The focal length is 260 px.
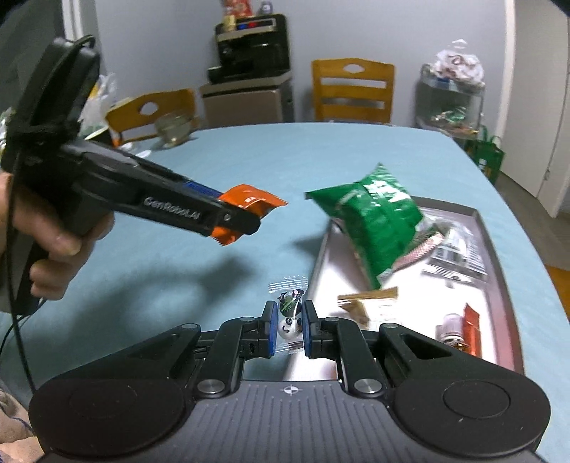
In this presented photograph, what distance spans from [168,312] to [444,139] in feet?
2.334

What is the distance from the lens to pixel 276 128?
0.667 m

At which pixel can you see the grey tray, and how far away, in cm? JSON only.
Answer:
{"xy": [439, 297], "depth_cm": 24.2}

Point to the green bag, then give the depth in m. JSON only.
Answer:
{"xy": [377, 221], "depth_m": 0.236}

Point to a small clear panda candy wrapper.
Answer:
(290, 313)

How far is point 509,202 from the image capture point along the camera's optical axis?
1.633m

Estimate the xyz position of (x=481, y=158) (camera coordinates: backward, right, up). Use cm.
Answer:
(-124.8, 115.2, 51.5)

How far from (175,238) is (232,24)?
4.457 ft

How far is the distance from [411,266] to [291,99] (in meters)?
1.382

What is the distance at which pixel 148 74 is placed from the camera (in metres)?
1.363

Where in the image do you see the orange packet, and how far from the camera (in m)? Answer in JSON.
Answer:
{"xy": [249, 199], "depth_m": 0.220}

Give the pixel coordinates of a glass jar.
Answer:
(172, 129)

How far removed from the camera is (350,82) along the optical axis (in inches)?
48.91

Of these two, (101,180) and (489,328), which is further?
(489,328)

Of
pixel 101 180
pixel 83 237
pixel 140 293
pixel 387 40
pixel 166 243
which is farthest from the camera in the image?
pixel 387 40

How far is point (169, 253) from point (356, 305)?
0.250 meters

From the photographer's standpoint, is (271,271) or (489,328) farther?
(271,271)

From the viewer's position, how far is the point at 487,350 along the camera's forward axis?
0.605 feet

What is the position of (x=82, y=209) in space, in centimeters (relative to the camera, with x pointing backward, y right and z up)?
(-13.0, -13.4, 2.1)

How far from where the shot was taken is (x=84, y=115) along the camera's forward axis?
1.859 ft

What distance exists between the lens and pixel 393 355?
0.226ft

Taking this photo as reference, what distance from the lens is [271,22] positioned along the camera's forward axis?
1047 millimetres
